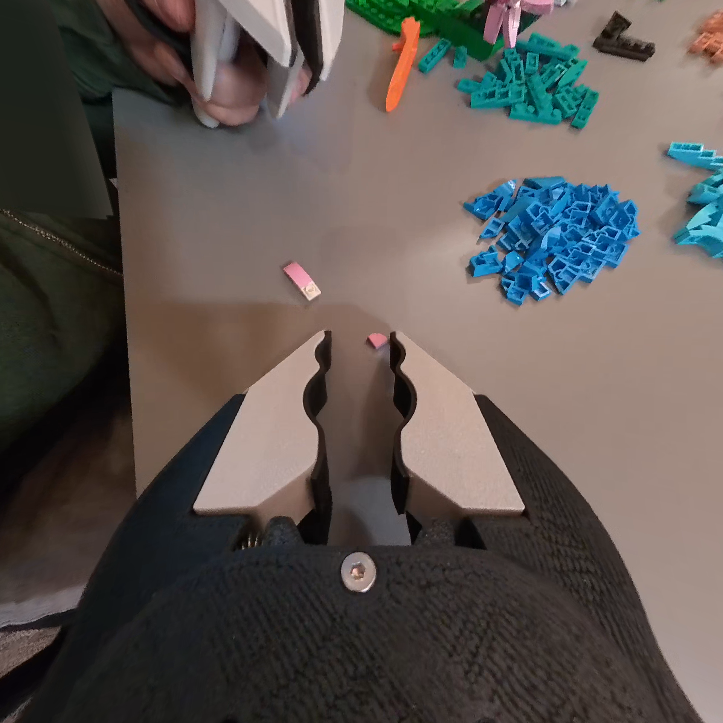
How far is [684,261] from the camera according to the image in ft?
0.56

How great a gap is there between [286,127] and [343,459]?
212 mm

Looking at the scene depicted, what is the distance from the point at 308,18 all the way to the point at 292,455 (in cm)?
12.6

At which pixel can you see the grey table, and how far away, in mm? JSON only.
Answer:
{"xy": [234, 188], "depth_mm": 185}

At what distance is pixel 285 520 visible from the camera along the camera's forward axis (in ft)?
0.20

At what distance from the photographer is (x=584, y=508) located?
0.208ft

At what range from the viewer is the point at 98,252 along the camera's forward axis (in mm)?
208

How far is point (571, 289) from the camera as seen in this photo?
16.5cm

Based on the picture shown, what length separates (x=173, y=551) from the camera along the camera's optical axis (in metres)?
0.06

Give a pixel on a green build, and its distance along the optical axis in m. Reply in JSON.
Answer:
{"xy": [430, 19], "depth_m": 0.220}

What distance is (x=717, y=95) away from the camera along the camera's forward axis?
0.21 meters

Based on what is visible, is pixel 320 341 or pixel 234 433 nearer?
pixel 234 433

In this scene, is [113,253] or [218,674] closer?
[218,674]

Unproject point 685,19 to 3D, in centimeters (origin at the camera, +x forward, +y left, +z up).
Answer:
(22.9, -24.5, 25.8)

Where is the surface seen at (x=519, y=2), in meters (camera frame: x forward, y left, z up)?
(0.172, -0.090, 0.204)

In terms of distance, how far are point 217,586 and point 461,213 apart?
198 millimetres

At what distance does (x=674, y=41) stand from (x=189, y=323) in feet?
1.28

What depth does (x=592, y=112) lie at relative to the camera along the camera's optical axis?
0.664 feet

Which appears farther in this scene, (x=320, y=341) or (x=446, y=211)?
(x=446, y=211)
